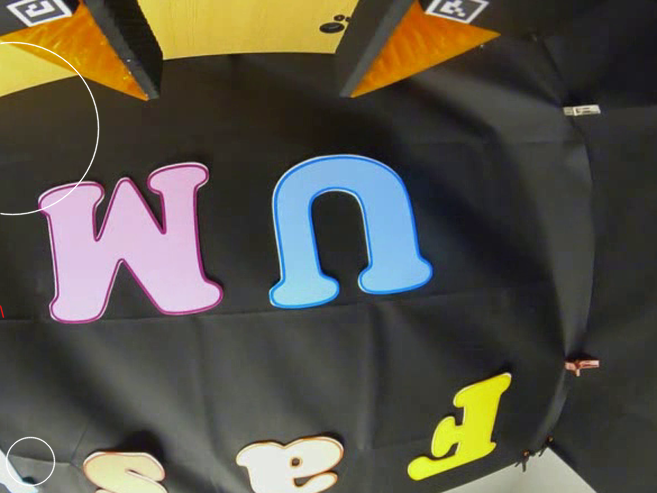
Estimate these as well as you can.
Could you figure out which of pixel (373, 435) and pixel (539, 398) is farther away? pixel (539, 398)
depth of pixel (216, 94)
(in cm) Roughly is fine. 67 cm
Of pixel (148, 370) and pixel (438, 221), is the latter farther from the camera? yes
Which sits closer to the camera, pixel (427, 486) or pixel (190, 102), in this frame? pixel (190, 102)
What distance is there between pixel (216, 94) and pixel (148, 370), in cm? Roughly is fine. 66 cm
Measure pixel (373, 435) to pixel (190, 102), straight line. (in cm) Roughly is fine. 92 cm
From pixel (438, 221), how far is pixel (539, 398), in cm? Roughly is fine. 72 cm
